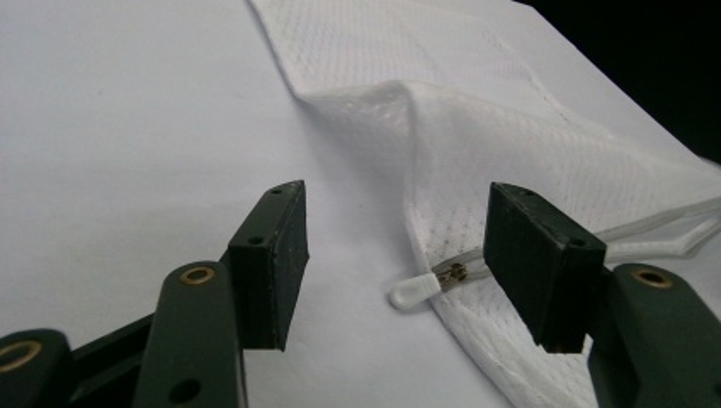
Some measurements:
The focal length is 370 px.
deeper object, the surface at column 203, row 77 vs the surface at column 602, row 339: surface at column 203, row 77
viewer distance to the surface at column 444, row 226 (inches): 7.1
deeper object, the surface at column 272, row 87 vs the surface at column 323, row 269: surface at column 272, row 87
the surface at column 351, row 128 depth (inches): 8.2
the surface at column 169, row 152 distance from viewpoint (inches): 6.1
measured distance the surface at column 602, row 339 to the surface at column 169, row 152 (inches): 6.3
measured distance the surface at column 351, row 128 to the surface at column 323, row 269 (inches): 3.5
